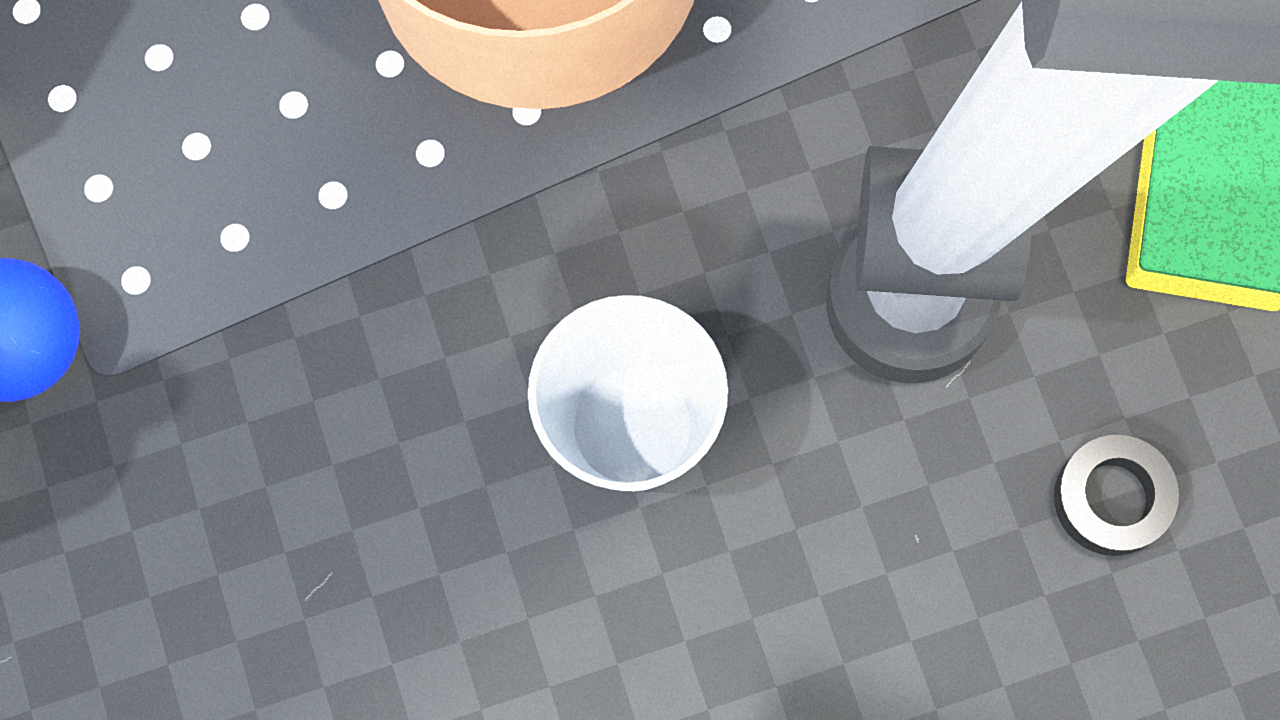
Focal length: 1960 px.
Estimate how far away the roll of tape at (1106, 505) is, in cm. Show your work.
True span ≈ 5.6 cm
Endpoints: (1073, 539), (1159, 452)
Span in pixels = √((1159 - 1073)² + (539 - 452)²) = 122 px
Depth = focal length × true span / span in pixels = 1960 × 5.6 / 122 = 90.0 cm
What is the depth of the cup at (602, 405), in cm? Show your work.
True span ≈ 8.6 cm
Endpoints: (539, 437), (715, 349)
Span in pixels = √((715 - 539)² + (437 - 349)²) = 197 px
Depth = focal length × true span / span in pixels = 1960 × 8.6 / 197 = 85.6 cm
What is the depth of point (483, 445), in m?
0.927
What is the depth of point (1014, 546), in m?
0.910
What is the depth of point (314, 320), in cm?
94.3
